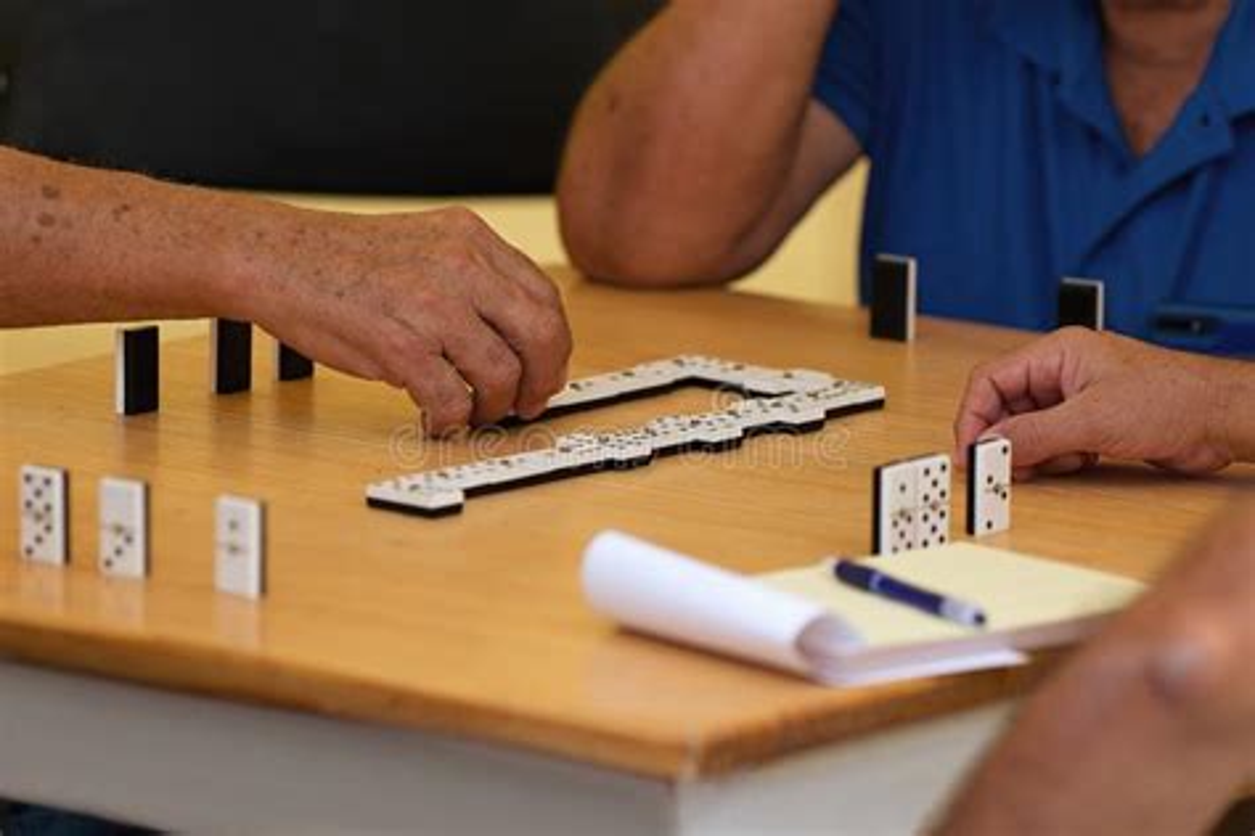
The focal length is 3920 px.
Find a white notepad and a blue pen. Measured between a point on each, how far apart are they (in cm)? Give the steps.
White notepad: at (853, 617), depth ≈ 194.0 cm
Blue pen: at (906, 593), depth ≈ 196.7 cm
Gap in the image plane ≈ 3.0 cm
Depth gap = 196.7 - 194.0 = 2.7 cm
Distance = √(gap in the image plane² + depth gap²) = √(3.0² + 2.7²) = 4.0 cm
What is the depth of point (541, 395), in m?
2.391
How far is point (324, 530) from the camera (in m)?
2.129
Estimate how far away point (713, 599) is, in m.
1.899
